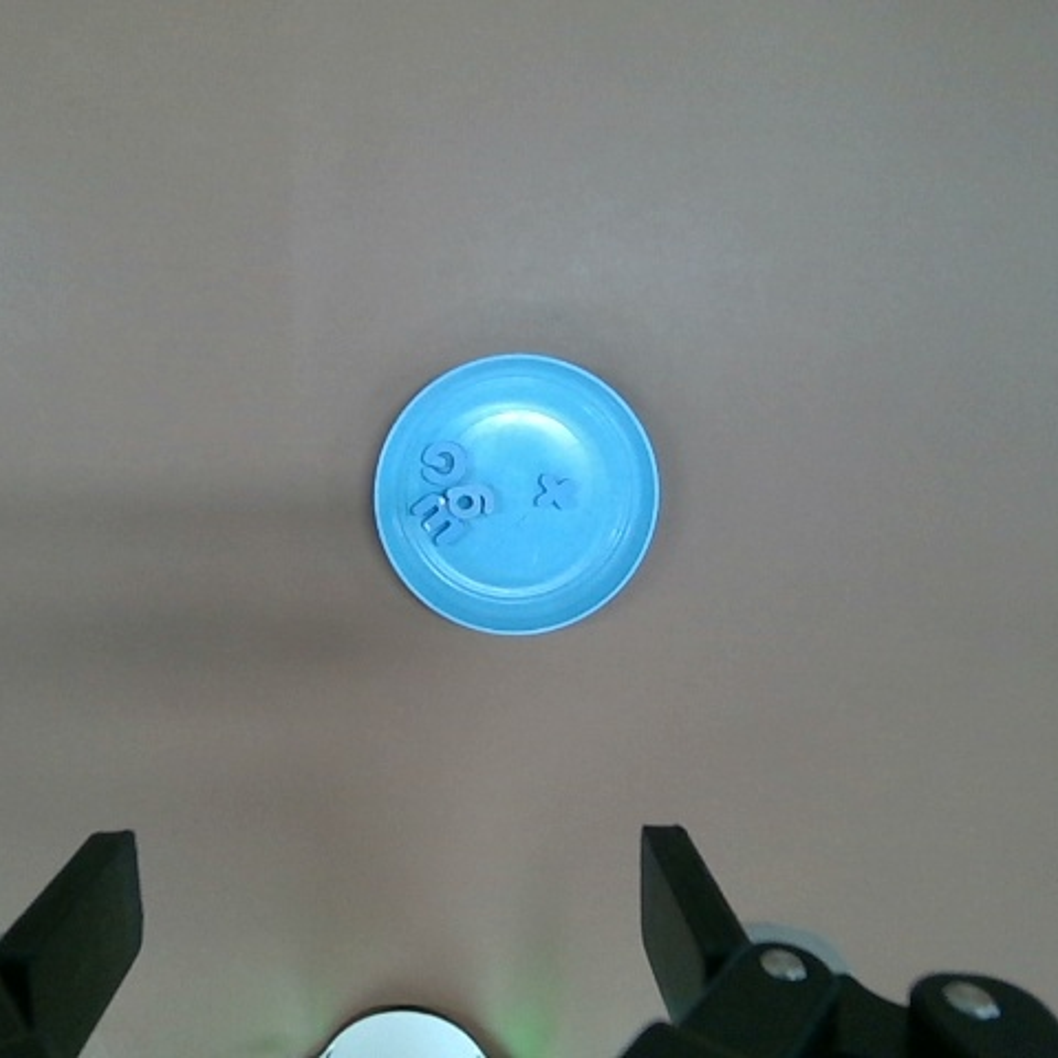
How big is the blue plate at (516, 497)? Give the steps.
Actual span ≈ 19.7 cm
Opposite edges: (375, 493), (657, 493)
Apparent span = 657 − 375 = 282 px
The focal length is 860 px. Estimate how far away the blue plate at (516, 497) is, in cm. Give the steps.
Distance = focal length × actual span / apparent span = 860 × 19.7 / 282 = 60.1 cm
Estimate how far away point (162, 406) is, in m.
0.61
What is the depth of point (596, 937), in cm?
68.8
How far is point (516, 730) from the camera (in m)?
0.65
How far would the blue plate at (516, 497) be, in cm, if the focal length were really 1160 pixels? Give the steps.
Distance = focal length × actual span / apparent span = 1160 × 19.7 / 282 = 81.0 cm
